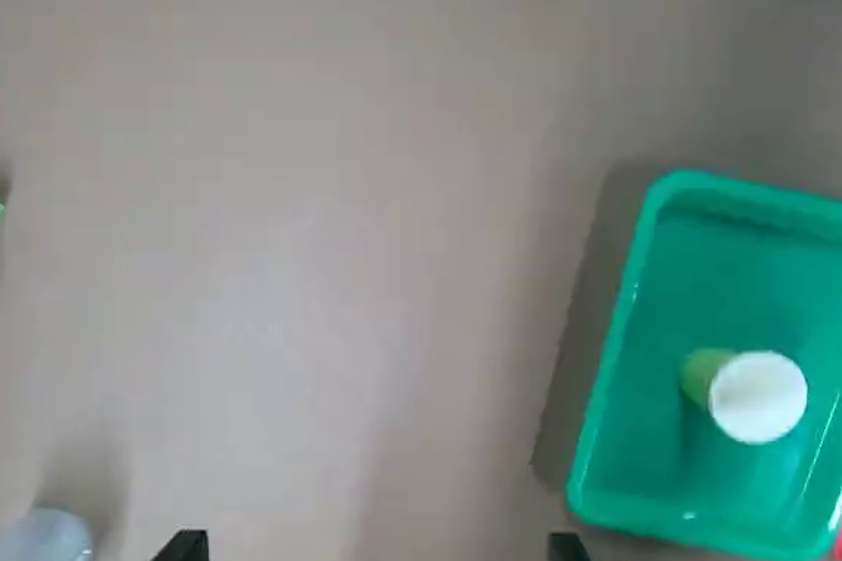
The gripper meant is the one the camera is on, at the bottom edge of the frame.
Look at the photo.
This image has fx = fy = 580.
the olive-green cup @ (749, 392) depth from viewpoint ... 45 centimeters
sideways offset of the olive-green cup @ (749, 392) from fingertips ... 27 centimeters to the right
